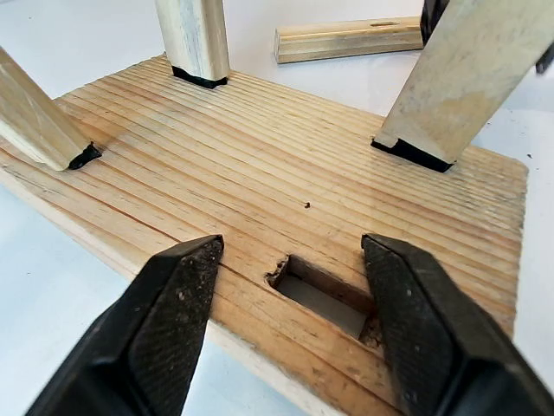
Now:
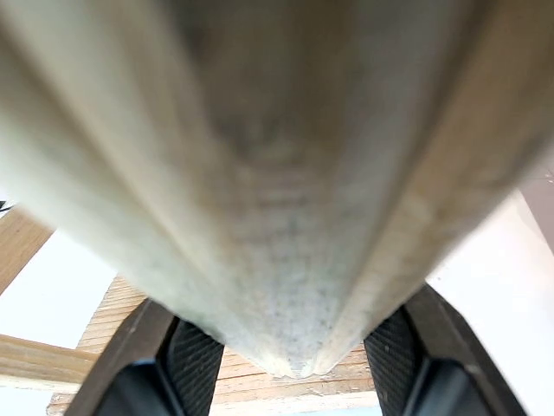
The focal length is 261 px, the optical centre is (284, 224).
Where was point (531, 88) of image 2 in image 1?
out of view
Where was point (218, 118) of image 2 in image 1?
out of view
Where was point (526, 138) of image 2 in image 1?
out of view
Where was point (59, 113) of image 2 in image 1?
out of view
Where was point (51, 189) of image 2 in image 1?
out of view
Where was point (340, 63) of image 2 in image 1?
out of view
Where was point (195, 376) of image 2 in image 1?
on the gripper
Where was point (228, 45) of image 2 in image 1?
out of view
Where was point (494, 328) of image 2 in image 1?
out of view
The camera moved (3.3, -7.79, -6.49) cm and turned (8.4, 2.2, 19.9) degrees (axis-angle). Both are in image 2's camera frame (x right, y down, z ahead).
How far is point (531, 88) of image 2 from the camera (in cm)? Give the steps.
Match in image 1: out of view, so can't triangulate
Depth: about 3.3 cm
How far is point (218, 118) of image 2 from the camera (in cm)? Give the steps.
Match in image 1: out of view, so can't triangulate
Depth: about 3.3 cm
